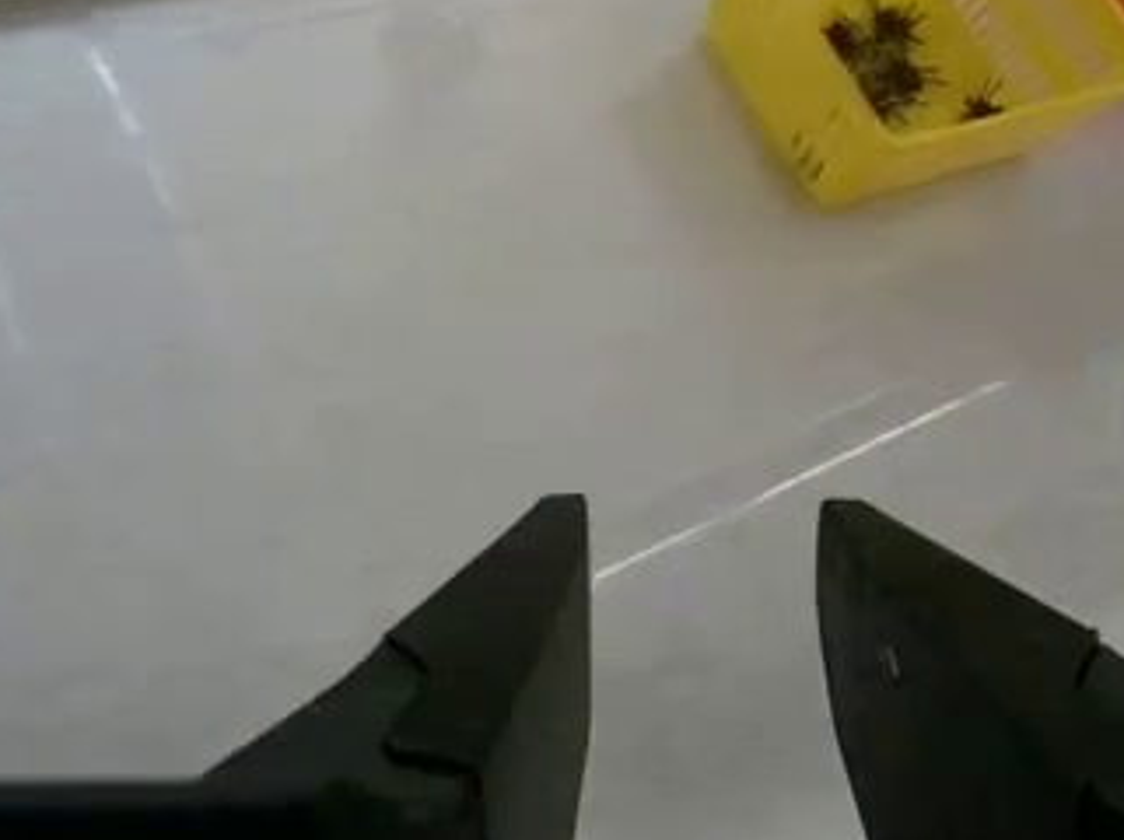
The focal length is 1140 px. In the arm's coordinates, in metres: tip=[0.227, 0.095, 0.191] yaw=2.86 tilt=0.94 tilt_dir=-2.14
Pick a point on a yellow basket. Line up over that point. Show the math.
Yellow basket: pixel (933, 22)
Where the gripper would land: (354, 828)
Gap right in the picture ≈ 0.205 m
Gap up in the picture ≈ 0.324 m
Picture right, in the arm's axes = (cos(yaw), sin(yaw)) = (cos(2.86), sin(2.86)) = (-0.961, 0.278)
Picture up, in the arm's axes = (-sin(yaw), cos(yaw)) = (-0.278, -0.961)
Move = gap right × picture right + gap up × picture up = 0.205 × (-0.961, 0.278) + 0.324 × (-0.278, -0.961) = (-0.287, -0.254) m
Target = tip + move = (0.227, 0.095) + (-0.287, -0.254) = (-0.060, -0.159) m
Length of the move = √((-0.287)² + (-0.254)²) = 0.383 m
Lined up before moving (within 0.02 m)? 0.383 ≥ 0.02, so no
